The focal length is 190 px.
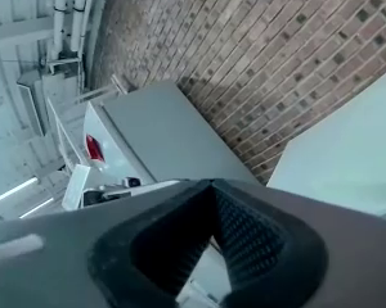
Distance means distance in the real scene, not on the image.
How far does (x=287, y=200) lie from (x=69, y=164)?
243.6 centimetres

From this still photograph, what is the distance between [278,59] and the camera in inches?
30.43

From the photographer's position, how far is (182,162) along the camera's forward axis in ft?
3.328

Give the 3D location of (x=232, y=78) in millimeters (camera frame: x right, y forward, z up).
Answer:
(214, 989, 400)

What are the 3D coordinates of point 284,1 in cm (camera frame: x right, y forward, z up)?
(39.5, 59.1, 61.8)

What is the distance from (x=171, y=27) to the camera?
1031mm

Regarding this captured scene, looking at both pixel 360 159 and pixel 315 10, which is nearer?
pixel 360 159

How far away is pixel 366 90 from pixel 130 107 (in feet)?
3.606

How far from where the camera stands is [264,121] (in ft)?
3.350

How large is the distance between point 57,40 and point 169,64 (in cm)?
110.6

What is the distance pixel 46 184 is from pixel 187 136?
4.316 meters

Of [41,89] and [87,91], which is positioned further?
[87,91]

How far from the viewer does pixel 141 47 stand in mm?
1311

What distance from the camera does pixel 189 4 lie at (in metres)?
0.864

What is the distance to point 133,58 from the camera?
1.436 metres

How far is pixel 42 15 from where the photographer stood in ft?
4.321

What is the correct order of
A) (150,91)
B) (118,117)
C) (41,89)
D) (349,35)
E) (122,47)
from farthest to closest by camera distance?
1. (41,89)
2. (122,47)
3. (150,91)
4. (118,117)
5. (349,35)
